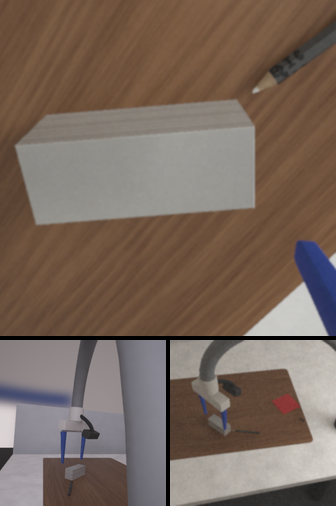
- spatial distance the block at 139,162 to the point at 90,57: 5.2 centimetres
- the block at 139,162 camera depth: 12.7 centimetres
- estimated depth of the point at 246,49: 14.4 centimetres
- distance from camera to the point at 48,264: 19.4 centimetres
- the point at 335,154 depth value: 16.6 centimetres
